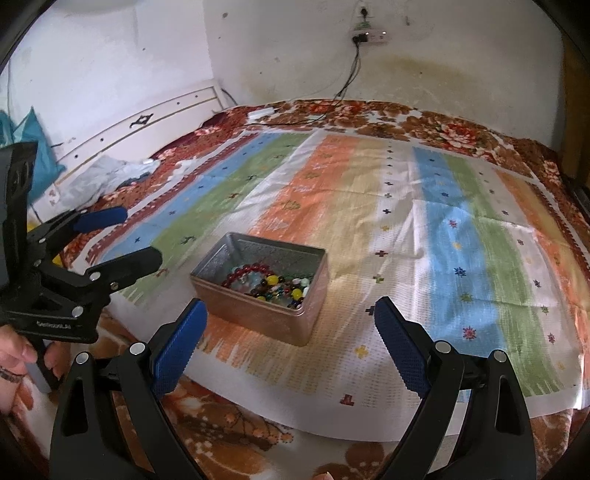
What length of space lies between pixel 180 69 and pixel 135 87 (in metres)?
0.328

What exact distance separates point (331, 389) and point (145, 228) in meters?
0.487

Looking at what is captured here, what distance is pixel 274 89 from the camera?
3.598ft

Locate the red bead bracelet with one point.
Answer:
(245, 271)

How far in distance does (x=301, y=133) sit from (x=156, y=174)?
1.901 feet

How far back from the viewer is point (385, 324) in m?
0.101

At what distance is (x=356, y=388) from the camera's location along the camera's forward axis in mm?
183

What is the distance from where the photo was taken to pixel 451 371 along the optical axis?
0.054 metres

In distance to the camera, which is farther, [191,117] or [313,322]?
[191,117]

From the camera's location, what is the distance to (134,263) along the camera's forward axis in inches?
4.32

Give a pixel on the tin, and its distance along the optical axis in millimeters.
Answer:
[266,318], 218 millimeters

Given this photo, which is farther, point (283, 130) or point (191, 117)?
point (191, 117)

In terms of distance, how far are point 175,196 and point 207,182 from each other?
0.313 ft

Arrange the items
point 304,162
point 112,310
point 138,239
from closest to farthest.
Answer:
point 112,310 < point 138,239 < point 304,162

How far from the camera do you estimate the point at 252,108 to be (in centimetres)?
112.6

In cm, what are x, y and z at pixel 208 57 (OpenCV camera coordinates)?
(-56.2, -120.3, 103.3)

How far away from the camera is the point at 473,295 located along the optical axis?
0.807 ft

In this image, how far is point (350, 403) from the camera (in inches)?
6.76

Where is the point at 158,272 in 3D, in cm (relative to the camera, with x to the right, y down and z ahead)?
(-23.3, 5.2, 33.6)
